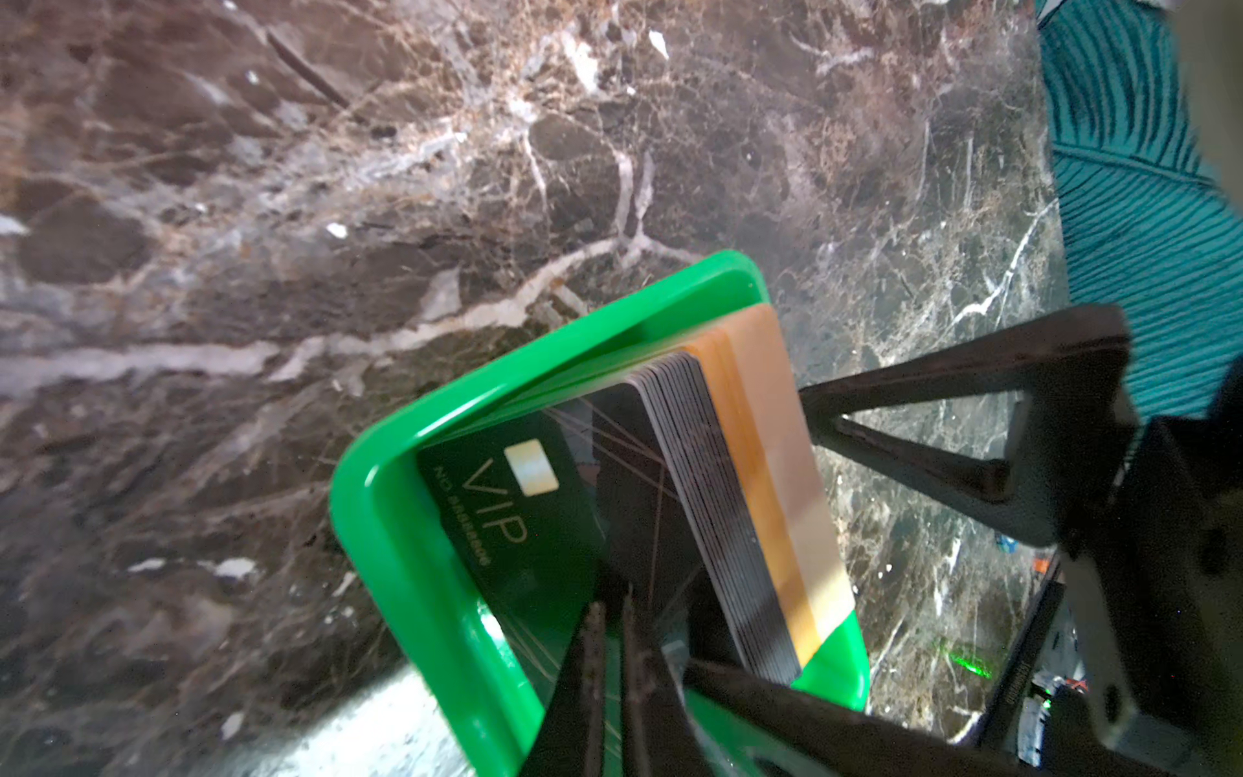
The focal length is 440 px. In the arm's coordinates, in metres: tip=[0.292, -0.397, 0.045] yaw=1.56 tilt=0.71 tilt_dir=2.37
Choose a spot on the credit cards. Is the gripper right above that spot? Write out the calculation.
Credit cards: at (753, 471)
Spot straight below the gripper: (547, 575)
Error right in the image ≈ 0.029 m
Error up in the image ≈ 0.031 m
Image right, in the arm's axes = (cos(yaw), sin(yaw)) = (cos(1.56), sin(1.56)) = (0.011, 1.000)
Image up, in the arm's axes = (-sin(yaw), cos(yaw)) = (-1.000, 0.011)
Move = error right × image right + error up × image up = 0.029 × (0.011, 1.000) + 0.031 × (-1.000, 0.011) = (-0.031, 0.029) m
Target = tip + move = (0.292, -0.397) + (-0.031, 0.029) = (0.261, -0.368) m
Distance to move = √((-0.031)² + 0.029²) = 0.042 m
Lined up (within 0.02 m)? 0.042 ≥ 0.02, so no
